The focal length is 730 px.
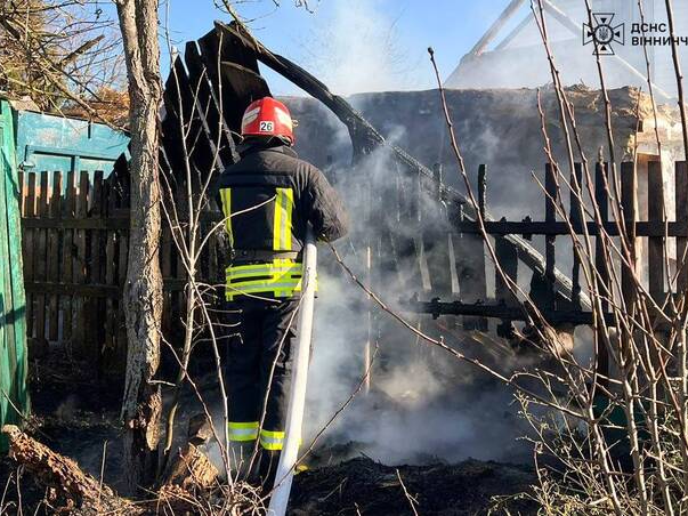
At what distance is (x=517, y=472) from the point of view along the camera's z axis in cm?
393

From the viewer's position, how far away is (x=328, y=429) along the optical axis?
17.4 ft

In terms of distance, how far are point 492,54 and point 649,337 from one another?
17948mm

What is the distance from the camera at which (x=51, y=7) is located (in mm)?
5082

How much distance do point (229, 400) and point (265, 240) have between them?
3.04 feet

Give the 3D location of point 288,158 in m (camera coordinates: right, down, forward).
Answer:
(-0.32, -0.57, 4.22)

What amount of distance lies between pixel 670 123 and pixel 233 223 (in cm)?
745

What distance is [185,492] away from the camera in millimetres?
2992

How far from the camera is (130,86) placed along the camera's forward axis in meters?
3.55

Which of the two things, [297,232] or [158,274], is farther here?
[297,232]

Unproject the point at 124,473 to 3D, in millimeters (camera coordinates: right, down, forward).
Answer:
(-1061, 1041, 3551)

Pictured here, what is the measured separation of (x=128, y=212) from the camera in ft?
21.1

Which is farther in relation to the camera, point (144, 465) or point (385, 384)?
point (385, 384)

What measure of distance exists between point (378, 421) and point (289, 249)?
6.28ft

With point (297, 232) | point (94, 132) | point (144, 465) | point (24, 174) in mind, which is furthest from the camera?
point (94, 132)

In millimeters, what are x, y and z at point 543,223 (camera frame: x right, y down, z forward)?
(1393, -243, 5127)

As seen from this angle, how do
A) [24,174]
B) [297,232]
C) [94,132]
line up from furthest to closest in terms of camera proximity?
[94,132]
[24,174]
[297,232]

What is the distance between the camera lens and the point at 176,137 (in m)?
6.75

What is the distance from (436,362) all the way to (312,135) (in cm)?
547

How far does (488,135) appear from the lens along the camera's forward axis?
31.9 ft

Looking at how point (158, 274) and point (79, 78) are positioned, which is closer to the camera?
point (158, 274)

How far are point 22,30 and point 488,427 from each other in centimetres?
438

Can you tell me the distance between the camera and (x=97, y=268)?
6593 mm
